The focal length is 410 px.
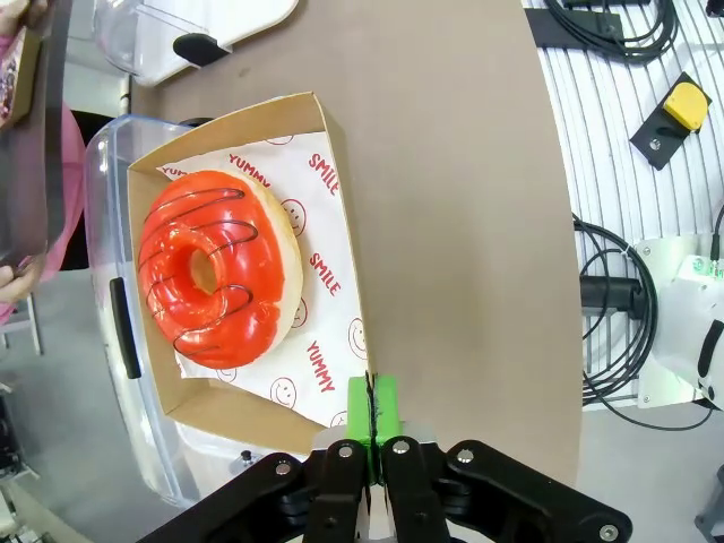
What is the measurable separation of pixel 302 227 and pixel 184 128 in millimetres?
348

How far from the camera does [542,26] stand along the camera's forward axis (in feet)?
1.501

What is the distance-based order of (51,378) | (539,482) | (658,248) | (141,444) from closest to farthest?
(539,482), (141,444), (658,248), (51,378)

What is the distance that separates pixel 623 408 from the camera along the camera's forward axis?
48.0 centimetres

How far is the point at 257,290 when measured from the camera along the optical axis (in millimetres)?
165

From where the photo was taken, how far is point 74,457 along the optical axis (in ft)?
7.446

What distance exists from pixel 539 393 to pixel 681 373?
19.4 cm

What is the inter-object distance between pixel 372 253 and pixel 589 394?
0.351 meters

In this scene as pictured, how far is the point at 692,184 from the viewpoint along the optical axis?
1.392 feet

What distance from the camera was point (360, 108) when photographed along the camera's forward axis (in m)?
0.432

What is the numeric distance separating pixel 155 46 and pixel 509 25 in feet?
1.458

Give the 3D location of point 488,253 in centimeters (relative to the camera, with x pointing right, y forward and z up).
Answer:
(12.9, 40.3, 2.4)

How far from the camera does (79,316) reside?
1.992 metres

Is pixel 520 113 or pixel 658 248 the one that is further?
pixel 658 248

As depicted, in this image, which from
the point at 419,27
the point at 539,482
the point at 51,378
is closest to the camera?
the point at 539,482

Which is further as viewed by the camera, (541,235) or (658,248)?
(658,248)

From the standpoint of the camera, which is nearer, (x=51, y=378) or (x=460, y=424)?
(x=460, y=424)

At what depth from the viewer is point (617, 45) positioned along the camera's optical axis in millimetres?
421

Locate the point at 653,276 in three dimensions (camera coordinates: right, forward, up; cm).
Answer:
(38.4, 44.4, 0.1)

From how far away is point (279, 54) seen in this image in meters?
0.458

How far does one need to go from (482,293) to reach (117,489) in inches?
110.13

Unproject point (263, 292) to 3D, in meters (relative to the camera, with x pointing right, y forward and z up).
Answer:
(-0.040, 0.165, -0.006)

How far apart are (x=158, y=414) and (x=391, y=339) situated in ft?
0.853
